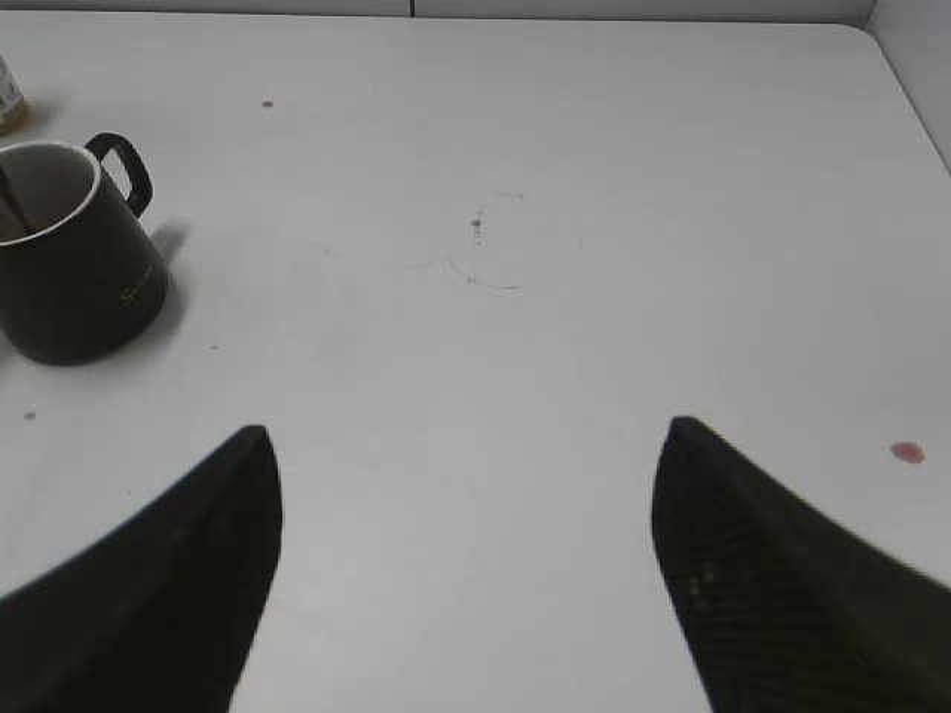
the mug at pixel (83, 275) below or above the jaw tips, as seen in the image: above
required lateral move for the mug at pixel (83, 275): left
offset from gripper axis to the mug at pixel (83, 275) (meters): left 0.186 and down 0.052
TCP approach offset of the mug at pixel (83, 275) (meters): 0.245
